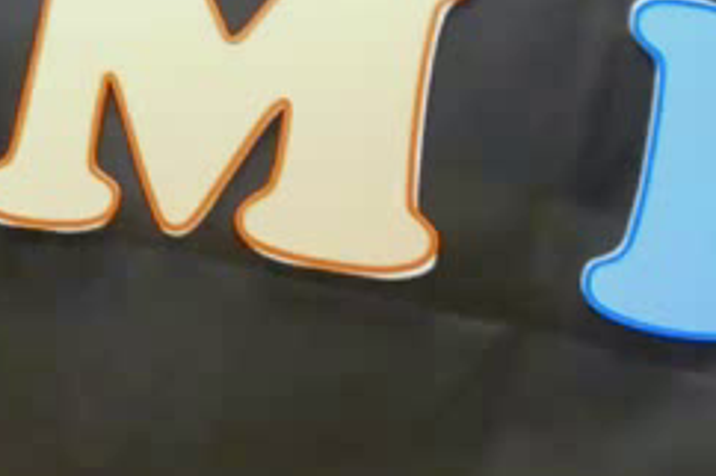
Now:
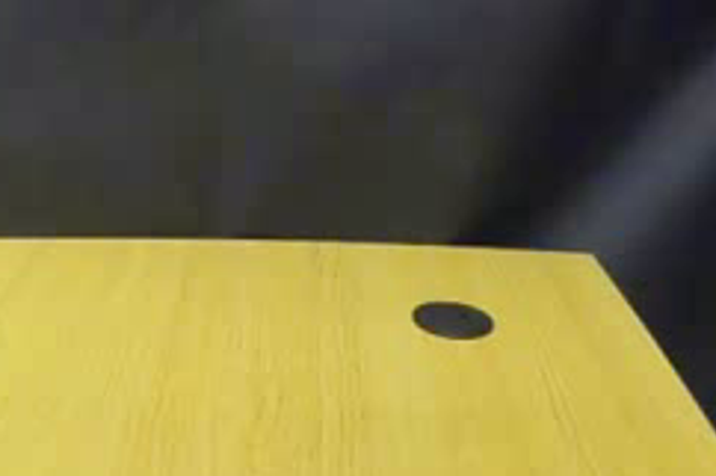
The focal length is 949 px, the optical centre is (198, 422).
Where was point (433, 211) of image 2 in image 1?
out of view
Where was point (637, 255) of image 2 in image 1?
out of view
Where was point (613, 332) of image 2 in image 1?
out of view
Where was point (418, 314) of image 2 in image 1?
out of view
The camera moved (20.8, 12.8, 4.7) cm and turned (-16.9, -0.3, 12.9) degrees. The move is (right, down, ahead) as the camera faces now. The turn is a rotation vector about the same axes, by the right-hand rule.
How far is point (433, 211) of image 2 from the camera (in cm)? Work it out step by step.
Match in image 1: out of view, so can't triangulate
Depth ≈ 78.9 cm
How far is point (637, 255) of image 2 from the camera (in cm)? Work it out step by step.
Match in image 1: out of view, so can't triangulate
Depth ≈ 79.1 cm
